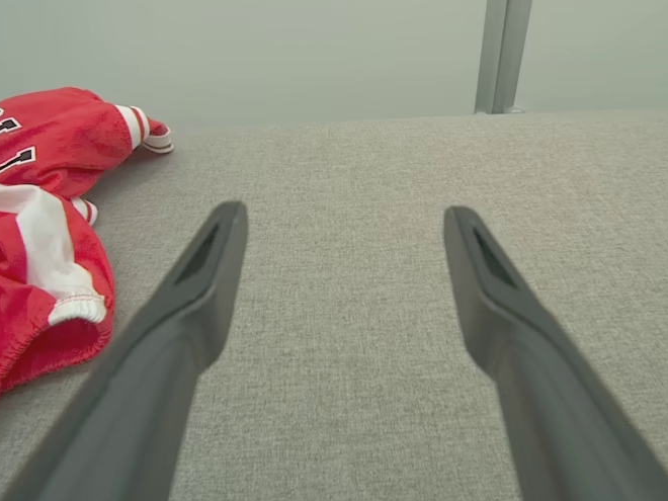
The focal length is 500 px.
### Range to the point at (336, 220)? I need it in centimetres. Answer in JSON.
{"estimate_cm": 31.4}

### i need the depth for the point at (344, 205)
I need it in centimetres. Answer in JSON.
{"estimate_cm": 32.5}

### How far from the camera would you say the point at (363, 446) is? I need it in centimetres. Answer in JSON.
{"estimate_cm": 20.4}

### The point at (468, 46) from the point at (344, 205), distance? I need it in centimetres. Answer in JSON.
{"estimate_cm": 47.9}

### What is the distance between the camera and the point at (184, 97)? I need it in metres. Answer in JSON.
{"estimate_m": 0.640}

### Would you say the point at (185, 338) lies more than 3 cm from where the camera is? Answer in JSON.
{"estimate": true}

